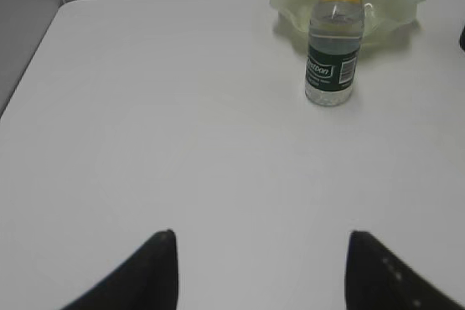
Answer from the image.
* **wrist image vertical delta from the gripper's centerline to the bottle:** 4.9 cm up
* **forward TCP travel left to the bottle:** 34.4 cm
* **the bottle lateral displacement from the fingertips:** 8.4 cm to the right
